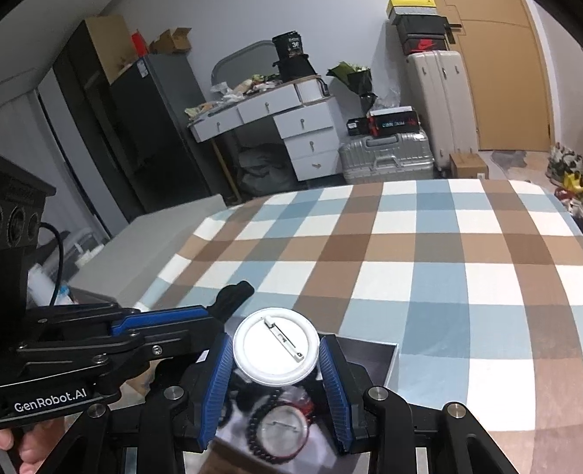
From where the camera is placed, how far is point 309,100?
145.1 cm

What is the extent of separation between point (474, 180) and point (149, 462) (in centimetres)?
55.4

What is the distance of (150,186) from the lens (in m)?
2.146

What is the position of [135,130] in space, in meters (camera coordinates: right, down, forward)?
(-1.240, -0.907, 1.801)

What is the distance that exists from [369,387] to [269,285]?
276 mm

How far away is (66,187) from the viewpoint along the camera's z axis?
2321 mm

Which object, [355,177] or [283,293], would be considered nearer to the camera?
[283,293]

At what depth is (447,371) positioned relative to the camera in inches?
6.76

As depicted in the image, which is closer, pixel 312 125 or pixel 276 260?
pixel 276 260

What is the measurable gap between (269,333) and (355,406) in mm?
64

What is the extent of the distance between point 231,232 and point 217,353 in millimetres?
452

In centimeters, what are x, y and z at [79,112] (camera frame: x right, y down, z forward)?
(-206.7, -135.2, 186.1)

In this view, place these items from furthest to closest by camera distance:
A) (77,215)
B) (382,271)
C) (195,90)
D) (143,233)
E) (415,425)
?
(77,215) > (195,90) > (143,233) > (382,271) > (415,425)

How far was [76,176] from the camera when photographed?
91.66 inches

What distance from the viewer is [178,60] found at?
5.637ft

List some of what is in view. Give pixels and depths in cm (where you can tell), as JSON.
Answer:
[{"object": "black bead bracelet", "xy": [255, 428]}, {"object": "badge", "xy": [276, 347], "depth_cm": 11.8}, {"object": "dark tray", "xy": [375, 356], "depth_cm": 16.2}]

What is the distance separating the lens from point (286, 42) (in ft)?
4.203

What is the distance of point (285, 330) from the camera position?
0.408 feet
